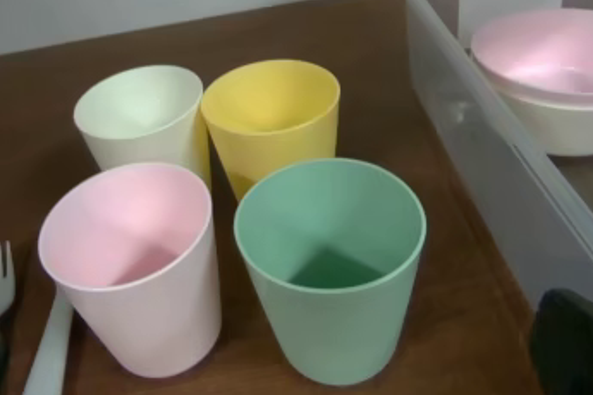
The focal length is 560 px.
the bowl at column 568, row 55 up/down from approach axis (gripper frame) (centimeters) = down 6
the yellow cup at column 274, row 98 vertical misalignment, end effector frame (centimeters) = down 7
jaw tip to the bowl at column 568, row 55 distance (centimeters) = 38
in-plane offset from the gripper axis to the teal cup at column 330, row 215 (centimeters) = right 3 / down 8
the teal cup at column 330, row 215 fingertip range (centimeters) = 18
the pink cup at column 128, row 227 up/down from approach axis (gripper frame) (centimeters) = down 10
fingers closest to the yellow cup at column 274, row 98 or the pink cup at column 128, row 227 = pink cup
